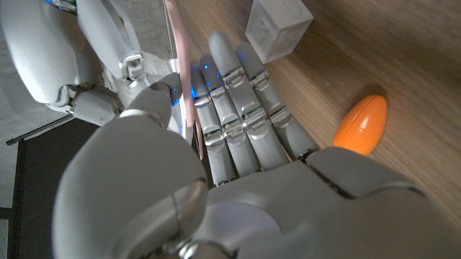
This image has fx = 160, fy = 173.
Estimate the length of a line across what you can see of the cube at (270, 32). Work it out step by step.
Actual span ≈ 7.8 cm
Edges: (245, 32), (305, 32)
Span in pixels = 305 - 245 = 60 px
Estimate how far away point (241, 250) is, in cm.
5.0
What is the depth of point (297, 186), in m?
0.061
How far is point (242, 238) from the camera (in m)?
0.052
